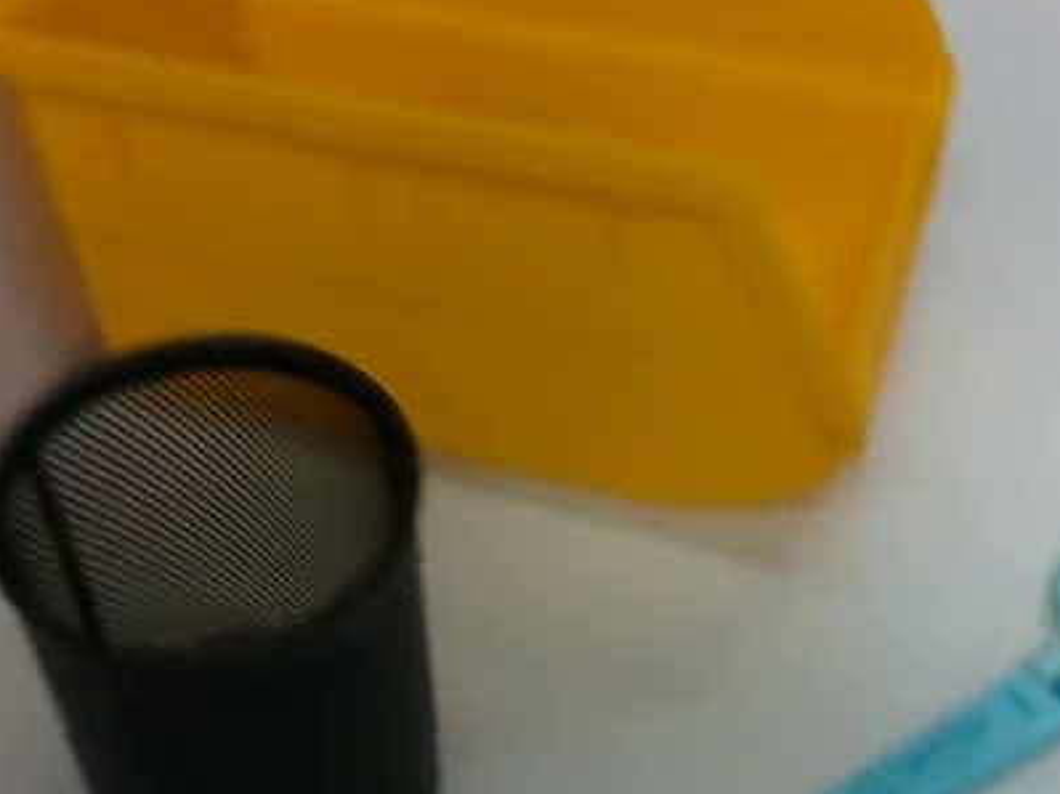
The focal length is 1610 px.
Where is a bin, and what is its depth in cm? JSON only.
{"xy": [490, 179], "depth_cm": 35.8}
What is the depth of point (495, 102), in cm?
49.0
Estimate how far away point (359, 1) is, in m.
0.49
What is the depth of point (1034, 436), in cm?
44.6
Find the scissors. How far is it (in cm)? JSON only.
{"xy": [1021, 720], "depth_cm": 37.6}
